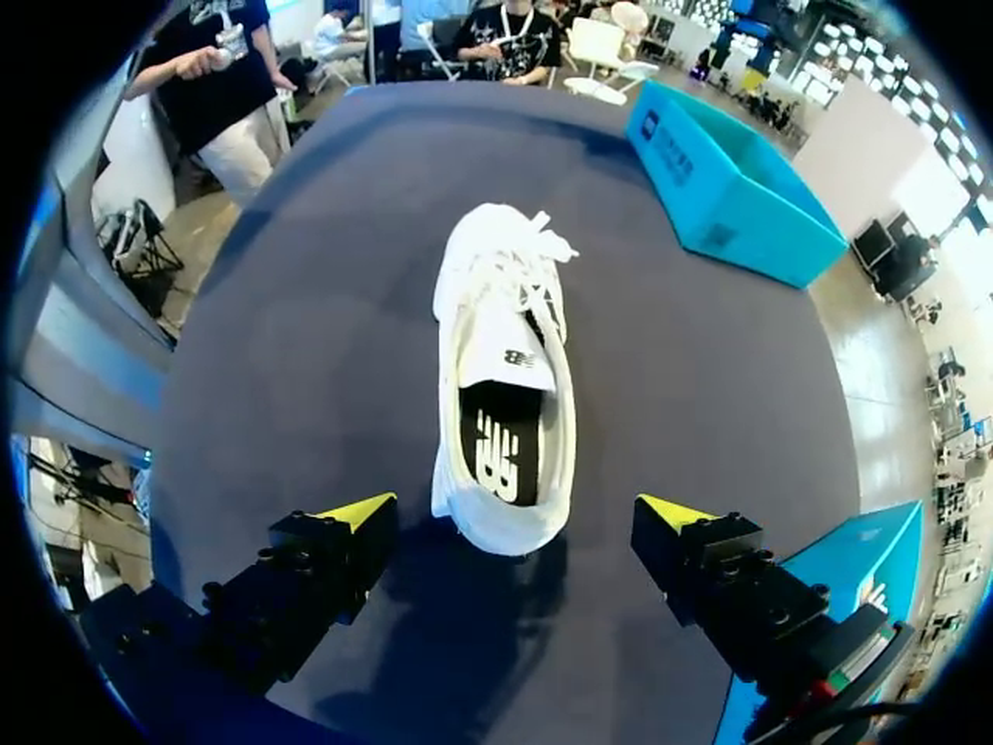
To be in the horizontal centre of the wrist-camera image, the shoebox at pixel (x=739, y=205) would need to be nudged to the left.
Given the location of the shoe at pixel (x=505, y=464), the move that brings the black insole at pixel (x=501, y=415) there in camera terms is 0 cm to the right, 3 cm down and 1 cm back.
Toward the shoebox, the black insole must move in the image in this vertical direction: up.
